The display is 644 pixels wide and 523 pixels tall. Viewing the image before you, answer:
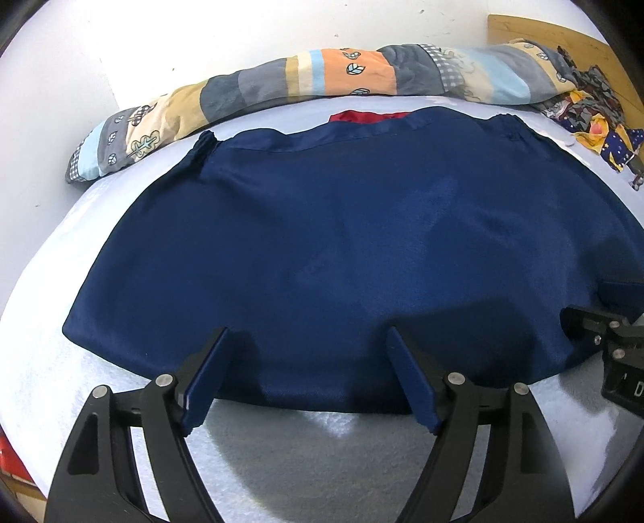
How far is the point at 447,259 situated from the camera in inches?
4.62

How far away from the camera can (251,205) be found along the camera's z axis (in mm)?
174

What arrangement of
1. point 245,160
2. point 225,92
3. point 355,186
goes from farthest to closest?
point 225,92 > point 245,160 > point 355,186

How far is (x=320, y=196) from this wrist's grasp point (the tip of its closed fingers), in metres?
0.087

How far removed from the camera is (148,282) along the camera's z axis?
13.6cm

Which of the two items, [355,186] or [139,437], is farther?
[355,186]

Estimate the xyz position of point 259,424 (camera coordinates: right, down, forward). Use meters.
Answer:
(-0.023, 0.073, 0.094)

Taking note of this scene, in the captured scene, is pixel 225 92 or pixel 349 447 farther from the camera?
pixel 225 92

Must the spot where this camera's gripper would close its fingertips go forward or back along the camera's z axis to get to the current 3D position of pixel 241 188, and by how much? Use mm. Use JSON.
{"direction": "forward", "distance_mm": 59}

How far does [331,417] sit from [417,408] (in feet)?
0.137

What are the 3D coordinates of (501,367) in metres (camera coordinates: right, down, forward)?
(0.083, 0.045, 0.077)

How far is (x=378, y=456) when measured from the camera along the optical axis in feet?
0.253

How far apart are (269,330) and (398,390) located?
6.5 cm

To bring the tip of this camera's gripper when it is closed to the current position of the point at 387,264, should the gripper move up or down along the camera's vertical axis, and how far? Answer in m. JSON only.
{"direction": "up", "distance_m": 0.035}

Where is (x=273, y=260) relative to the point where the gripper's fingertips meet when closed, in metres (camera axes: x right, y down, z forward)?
(-0.021, -0.037, 0.011)

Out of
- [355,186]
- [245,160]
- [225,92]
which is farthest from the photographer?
[225,92]

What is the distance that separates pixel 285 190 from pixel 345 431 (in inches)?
6.10

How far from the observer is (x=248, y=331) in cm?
11.5

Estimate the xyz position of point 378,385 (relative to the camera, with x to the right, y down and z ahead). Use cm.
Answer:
(2.8, 5.0, 9.2)

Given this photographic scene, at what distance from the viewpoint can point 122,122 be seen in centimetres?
47.4

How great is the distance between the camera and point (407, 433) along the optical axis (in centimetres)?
8.2

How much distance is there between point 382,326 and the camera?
10.8 cm

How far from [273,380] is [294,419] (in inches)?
0.84

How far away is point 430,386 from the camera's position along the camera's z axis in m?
0.064

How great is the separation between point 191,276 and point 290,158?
130 millimetres

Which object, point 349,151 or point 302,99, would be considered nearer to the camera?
point 349,151

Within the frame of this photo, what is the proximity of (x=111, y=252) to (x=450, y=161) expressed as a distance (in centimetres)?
26.9
